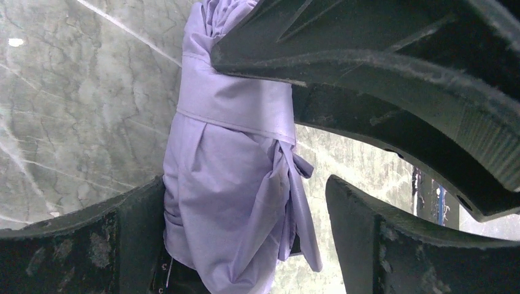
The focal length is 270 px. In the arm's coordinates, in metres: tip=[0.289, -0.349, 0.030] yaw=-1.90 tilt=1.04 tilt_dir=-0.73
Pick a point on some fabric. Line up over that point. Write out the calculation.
Fabric: pixel (237, 211)
Where the gripper would land: (248, 179)
Gap right in the picture ≈ -0.020 m
Gap up in the picture ≈ -0.011 m
Picture right, in the arm's axes = (cos(yaw), sin(yaw)) = (cos(-1.90), sin(-1.90)) = (-0.323, -0.946)
Picture up, in the arm's axes = (-sin(yaw), cos(yaw)) = (0.946, -0.323)
Move = gap right × picture right + gap up × picture up = -0.020 × (-0.323, -0.946) + (-0.011) × (0.946, -0.323) = (-0.004, 0.022) m
Goal = tip + move = (0.289, -0.349) + (-0.004, 0.022) = (0.285, -0.327) m
Length of the move = √((-0.004)² + 0.022²) = 0.022 m
Lined up before moving (within 0.02 m)? 0.022 ≥ 0.02, so no
